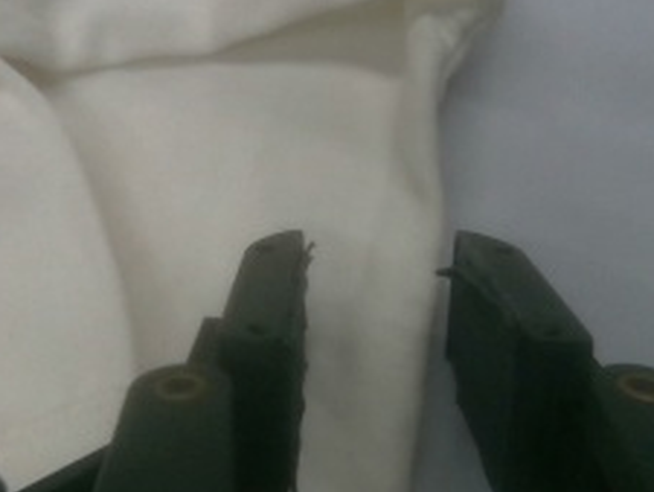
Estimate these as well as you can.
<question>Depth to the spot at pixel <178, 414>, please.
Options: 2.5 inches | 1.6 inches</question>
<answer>2.5 inches</answer>
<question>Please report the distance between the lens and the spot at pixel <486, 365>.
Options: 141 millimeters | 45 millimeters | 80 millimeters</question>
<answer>80 millimeters</answer>
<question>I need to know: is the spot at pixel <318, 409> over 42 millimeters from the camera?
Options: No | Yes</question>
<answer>Yes</answer>
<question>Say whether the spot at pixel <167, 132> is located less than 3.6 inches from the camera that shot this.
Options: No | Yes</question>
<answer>No</answer>
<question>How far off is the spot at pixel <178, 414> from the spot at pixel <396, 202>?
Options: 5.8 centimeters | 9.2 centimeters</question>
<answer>5.8 centimeters</answer>
